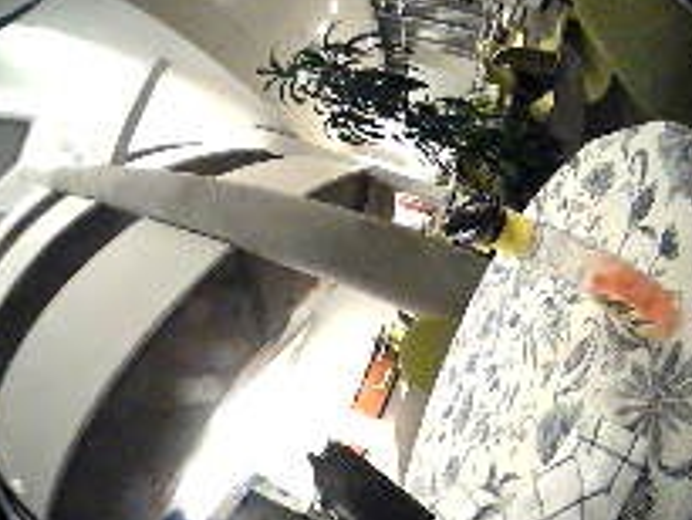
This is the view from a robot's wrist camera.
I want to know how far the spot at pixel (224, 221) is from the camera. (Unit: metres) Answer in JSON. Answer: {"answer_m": 2.18}
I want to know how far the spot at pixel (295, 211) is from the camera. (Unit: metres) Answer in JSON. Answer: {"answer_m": 2.08}
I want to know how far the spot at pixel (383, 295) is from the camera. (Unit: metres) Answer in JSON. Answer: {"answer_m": 1.91}
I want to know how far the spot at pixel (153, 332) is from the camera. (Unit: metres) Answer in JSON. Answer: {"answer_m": 1.53}
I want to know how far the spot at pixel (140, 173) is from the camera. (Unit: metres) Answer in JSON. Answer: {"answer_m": 2.52}
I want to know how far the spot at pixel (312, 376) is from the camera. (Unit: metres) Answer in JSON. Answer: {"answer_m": 5.24}
